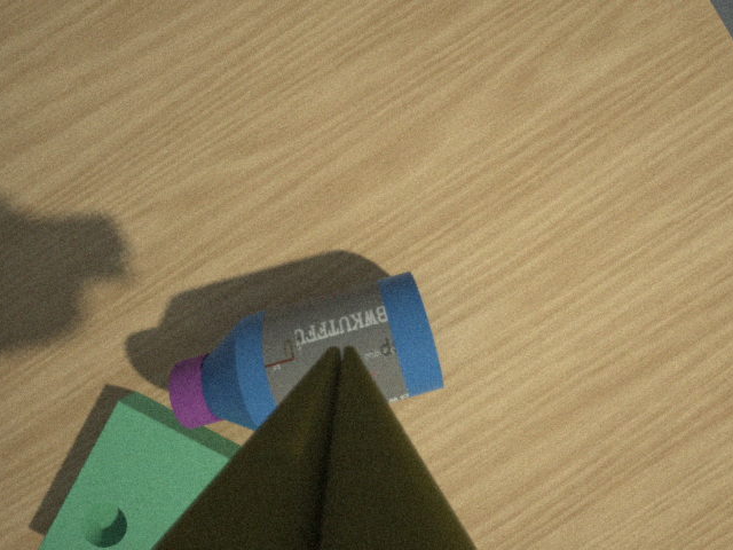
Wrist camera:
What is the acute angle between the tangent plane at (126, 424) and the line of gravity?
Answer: 90°.
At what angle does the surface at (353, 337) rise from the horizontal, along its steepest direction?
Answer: 19°.
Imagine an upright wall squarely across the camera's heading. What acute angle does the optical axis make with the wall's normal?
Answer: 88°.
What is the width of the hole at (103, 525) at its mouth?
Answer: 0.021 meters.
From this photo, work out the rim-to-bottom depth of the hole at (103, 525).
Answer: 0.010 meters.
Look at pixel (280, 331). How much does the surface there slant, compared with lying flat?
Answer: 42°.
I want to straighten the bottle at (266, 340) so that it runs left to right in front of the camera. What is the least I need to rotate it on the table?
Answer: 15°.
